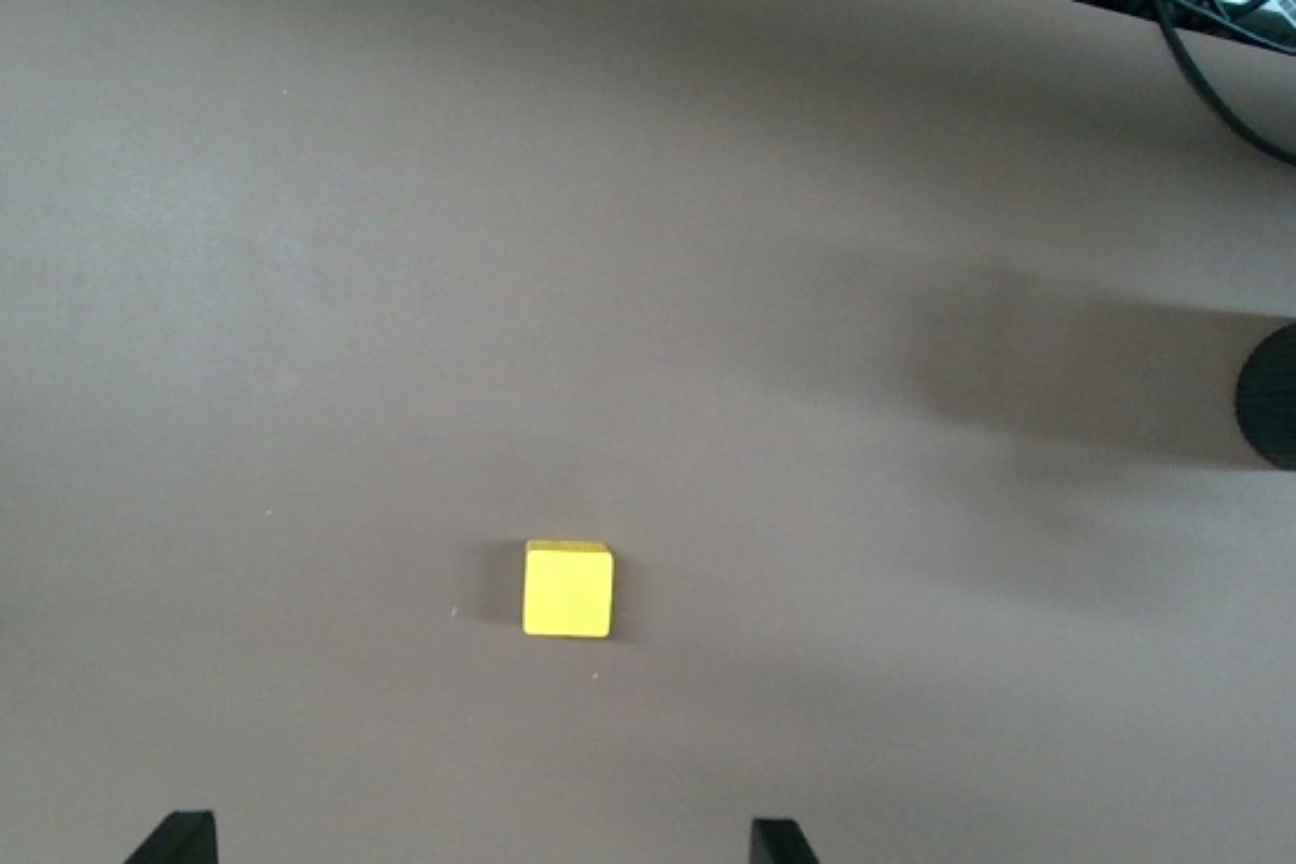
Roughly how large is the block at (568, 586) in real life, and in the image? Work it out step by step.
Physical span ~ 5.4 cm
Endpoints: (568, 542), (568, 635)
Span in the image = 635 - 542 = 93 px
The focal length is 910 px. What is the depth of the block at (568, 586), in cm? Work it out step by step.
Distance = focal length * physical span / span in the image = 910 * 5.4 / 93 = 52.8 cm
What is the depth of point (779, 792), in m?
0.579
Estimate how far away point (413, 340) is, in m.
0.554
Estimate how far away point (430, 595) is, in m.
0.567
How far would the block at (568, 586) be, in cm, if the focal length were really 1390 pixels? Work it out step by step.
Distance = focal length * physical span / span in the image = 1390 * 5.4 / 93 = 80.7 cm
